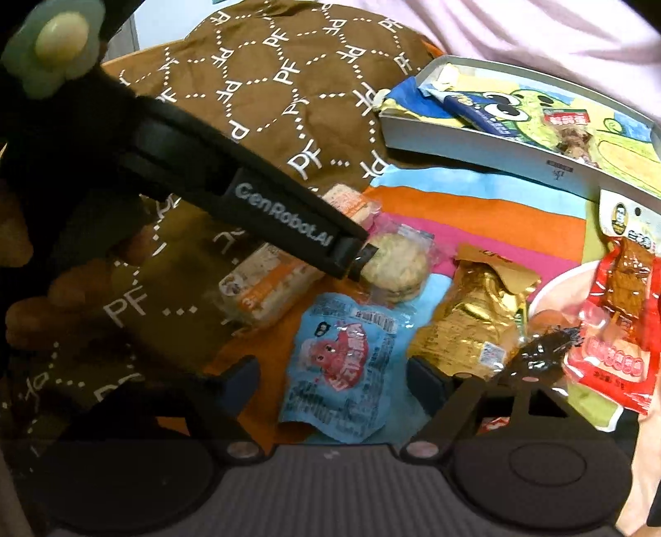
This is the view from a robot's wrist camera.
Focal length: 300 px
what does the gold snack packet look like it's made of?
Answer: shiny foil or metallic plastic
How far off is the spot at pixel (377, 288) from whoever took this picture? (in m)
Answer: 0.189 m.
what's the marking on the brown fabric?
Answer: It has white letters and dotted lines printed all over it.
Would the shallow box near (474, 142) be farther from the viewpoint than the spot at pixel (305, 275)? Return a boolean.
Answer: True
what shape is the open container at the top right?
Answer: rectangular, with low sides
